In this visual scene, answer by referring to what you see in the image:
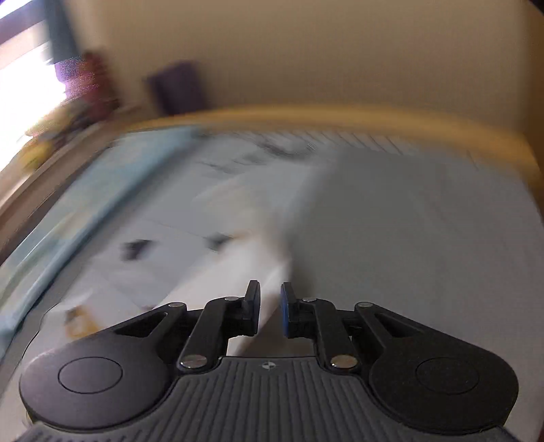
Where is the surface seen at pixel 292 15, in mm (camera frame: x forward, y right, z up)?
(622, 76, 713)

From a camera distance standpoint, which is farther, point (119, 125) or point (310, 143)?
point (119, 125)

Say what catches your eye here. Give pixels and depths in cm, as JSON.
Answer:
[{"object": "white garment", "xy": [252, 252], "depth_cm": 33.4}]

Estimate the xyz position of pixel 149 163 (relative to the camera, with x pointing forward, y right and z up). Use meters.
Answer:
(0.647, -0.339, 0.186)

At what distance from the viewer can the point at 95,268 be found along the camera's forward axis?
0.415m

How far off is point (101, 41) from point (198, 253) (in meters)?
1.394

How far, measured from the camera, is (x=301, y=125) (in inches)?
20.85

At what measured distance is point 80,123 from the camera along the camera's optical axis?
90.8cm

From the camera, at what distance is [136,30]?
2.761 feet

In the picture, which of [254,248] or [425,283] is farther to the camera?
[254,248]

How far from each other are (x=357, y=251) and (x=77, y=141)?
1.276m

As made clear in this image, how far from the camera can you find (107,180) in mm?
646

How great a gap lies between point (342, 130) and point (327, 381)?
0.510 m

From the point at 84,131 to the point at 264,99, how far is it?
89.6 cm

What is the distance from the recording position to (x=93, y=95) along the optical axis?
3.091 ft

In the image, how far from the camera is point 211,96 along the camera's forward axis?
1.037m

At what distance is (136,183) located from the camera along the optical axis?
607 millimetres

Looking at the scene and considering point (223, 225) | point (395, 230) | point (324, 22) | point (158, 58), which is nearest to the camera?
point (395, 230)
